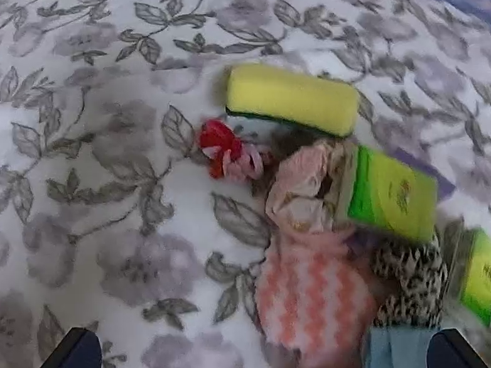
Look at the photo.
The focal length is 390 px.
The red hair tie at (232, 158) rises 2.3 cm from the table.
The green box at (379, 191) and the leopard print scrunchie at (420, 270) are 5.7 cm apart.
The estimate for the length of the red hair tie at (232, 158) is 5.5 cm.
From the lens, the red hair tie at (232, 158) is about 27.7 cm away.
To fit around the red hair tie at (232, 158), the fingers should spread 3.4 cm.
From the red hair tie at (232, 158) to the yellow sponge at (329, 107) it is 7.9 cm.
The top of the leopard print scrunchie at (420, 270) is 4.5 cm above the table.
